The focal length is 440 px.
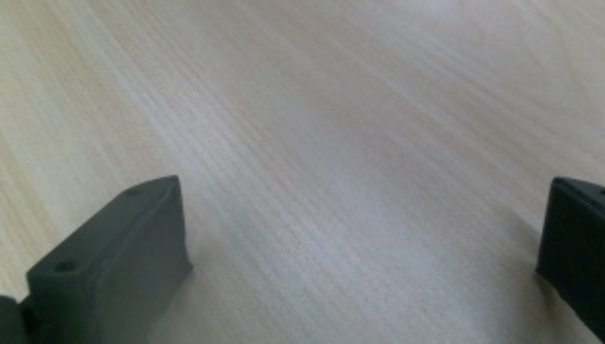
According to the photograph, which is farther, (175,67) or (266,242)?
(175,67)

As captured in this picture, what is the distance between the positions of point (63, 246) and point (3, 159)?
7.2 centimetres

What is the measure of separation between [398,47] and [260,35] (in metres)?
0.044

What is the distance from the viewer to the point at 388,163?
116 millimetres

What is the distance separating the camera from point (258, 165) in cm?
11.7

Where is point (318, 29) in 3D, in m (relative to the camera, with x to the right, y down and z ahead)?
(0.005, -0.045, 0.139)

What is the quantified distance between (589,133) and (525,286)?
0.050 meters

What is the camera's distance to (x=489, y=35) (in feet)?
0.445

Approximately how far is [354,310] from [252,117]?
0.059 m

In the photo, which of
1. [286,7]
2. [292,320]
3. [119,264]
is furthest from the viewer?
[286,7]

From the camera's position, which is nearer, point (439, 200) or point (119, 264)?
point (119, 264)

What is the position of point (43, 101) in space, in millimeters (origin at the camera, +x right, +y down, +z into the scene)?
(-75, -20, 129)

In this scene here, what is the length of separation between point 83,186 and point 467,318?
0.100m

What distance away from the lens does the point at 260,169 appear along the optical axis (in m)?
0.116

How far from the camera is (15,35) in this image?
0.467 feet

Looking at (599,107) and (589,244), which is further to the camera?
(599,107)

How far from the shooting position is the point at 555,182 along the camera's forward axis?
82 mm

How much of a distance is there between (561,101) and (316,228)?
81 mm

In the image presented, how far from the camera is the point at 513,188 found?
11.0cm

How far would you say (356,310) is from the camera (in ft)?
0.323

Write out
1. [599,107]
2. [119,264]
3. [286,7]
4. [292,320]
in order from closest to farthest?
1. [119,264]
2. [292,320]
3. [599,107]
4. [286,7]

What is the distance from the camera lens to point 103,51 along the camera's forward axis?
5.43 inches

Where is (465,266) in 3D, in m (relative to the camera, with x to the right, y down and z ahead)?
(0.039, 0.022, 0.102)
